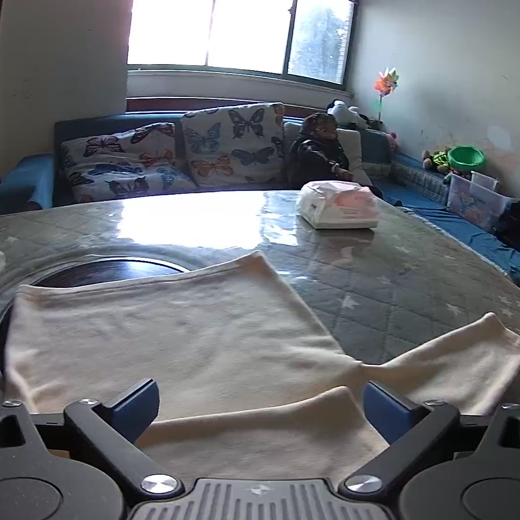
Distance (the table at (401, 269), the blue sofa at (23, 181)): 1.295 meters
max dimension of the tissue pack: 0.137 meters
